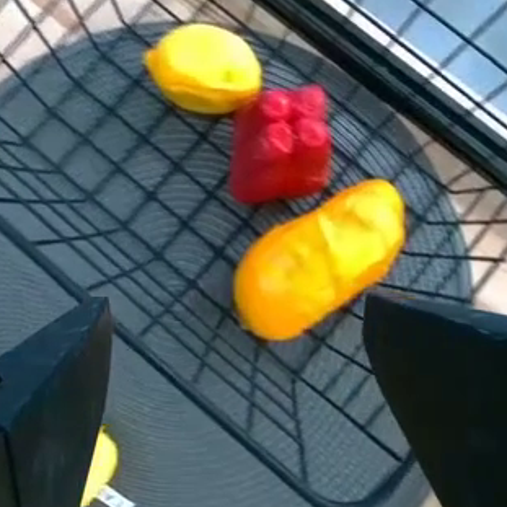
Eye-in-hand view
Q1. Working rightmost-first in the camera view, which should be grasped before the other, the lemon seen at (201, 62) or the red pepper seen at (281, 137)?
A1. the red pepper

Q2. Which way, left or right, should the view swing so the shot moves off the lemon and onto the red pepper seen at (281, 137)?
A2. right

